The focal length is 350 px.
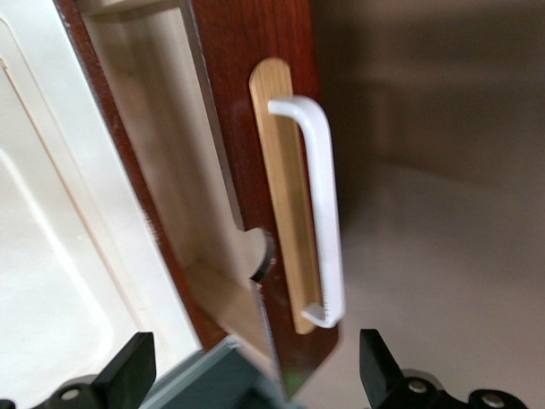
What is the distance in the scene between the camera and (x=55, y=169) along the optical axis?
240 mm

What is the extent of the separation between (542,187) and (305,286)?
7.43 inches

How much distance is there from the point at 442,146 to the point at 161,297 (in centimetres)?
28.2

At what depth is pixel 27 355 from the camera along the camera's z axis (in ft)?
0.845

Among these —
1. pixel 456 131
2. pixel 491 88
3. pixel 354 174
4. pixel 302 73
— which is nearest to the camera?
pixel 302 73

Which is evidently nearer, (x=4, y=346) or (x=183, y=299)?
(x=4, y=346)

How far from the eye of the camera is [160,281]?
314 millimetres

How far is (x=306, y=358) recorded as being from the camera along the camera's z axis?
306mm

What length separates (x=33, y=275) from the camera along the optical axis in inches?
9.75

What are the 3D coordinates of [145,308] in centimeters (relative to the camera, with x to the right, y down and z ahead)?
(-11.3, 9.4, 31.2)

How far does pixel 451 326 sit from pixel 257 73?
0.350m

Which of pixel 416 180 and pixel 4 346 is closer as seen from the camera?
pixel 4 346

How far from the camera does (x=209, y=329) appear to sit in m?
0.368

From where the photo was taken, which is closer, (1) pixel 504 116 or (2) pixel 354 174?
(1) pixel 504 116

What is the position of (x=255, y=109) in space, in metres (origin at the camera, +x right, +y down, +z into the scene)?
(-0.009, -0.051, 0.189)

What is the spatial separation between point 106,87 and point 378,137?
0.782ft

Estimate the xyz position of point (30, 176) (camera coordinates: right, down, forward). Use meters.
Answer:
(-0.159, -0.019, 0.231)

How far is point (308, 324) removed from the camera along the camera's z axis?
0.282 metres

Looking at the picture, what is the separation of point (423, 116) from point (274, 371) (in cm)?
24.9

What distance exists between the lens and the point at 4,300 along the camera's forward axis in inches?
9.45

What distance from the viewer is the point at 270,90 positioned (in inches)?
7.50

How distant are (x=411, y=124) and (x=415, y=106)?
1.7 cm

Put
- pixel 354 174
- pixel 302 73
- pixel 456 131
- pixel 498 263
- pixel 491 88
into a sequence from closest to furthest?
pixel 302 73
pixel 491 88
pixel 456 131
pixel 498 263
pixel 354 174
